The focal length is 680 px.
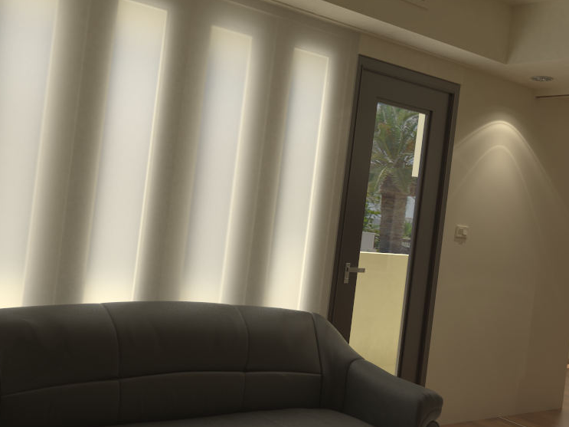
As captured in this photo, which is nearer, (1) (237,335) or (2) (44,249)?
(2) (44,249)

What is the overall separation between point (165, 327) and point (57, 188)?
0.83 meters

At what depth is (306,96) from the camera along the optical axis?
13.2 ft

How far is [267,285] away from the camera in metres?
3.98

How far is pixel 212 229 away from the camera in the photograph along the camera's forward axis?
12.2ft

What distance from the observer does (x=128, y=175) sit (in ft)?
11.2

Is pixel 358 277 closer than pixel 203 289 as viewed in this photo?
No

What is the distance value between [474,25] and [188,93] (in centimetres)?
205

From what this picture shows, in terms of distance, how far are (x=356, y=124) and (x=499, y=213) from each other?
1625mm

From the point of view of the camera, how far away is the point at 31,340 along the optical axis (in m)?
2.81

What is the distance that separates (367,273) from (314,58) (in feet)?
4.82

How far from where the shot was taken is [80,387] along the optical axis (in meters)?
2.88

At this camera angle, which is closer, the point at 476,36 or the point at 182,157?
the point at 182,157

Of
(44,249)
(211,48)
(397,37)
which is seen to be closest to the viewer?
(44,249)

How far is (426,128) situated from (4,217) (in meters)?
2.89

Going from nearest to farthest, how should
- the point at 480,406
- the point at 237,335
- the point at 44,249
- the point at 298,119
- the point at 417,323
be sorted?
the point at 44,249 < the point at 237,335 < the point at 298,119 < the point at 417,323 < the point at 480,406

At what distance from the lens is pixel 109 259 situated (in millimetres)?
3376

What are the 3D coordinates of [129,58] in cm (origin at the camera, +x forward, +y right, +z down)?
(335, -77, -77)

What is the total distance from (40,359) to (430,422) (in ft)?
6.14

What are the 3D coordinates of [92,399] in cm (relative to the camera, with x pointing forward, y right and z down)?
(291, -82, 79)

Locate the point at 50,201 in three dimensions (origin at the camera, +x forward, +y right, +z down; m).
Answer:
(3.18, -1.10, -0.06)

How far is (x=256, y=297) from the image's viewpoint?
3938mm

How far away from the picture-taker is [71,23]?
10.4 feet
